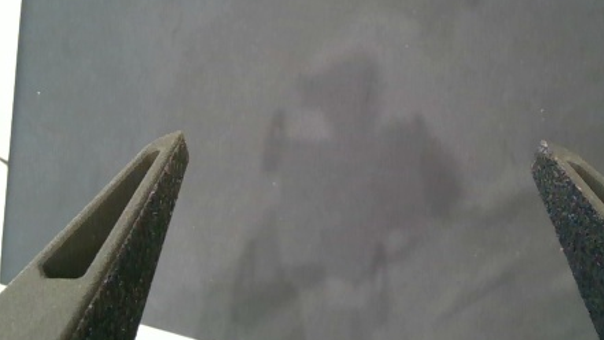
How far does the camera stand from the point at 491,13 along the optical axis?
31.8 cm

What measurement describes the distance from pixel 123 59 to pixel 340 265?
24.3cm

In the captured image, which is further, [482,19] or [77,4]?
[77,4]

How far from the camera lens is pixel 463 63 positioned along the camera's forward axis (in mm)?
328

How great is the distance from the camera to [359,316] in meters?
0.382

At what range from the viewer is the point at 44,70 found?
0.370 metres

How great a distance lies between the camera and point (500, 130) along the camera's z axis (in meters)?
0.335

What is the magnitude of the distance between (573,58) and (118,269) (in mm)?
347

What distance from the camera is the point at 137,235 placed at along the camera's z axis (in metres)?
0.093

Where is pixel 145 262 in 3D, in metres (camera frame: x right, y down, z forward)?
(-0.034, 0.020, 0.099)

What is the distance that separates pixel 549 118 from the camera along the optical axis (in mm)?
328

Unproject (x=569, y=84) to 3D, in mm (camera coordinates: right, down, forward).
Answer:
(201, -64, 322)

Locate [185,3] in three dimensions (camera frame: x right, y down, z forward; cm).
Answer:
(-8.9, -12.8, 34.4)

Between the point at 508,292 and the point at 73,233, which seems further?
the point at 508,292

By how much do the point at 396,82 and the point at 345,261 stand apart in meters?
0.152

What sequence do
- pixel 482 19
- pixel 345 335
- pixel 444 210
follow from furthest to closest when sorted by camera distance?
1. pixel 345 335
2. pixel 444 210
3. pixel 482 19

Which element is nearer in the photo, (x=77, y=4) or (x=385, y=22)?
(x=385, y=22)

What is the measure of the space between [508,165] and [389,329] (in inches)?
6.72

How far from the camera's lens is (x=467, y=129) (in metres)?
0.338

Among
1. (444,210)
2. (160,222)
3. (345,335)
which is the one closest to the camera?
(160,222)

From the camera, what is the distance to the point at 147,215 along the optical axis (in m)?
0.099

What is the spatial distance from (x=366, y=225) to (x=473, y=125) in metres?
0.116

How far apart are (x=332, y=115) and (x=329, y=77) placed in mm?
30
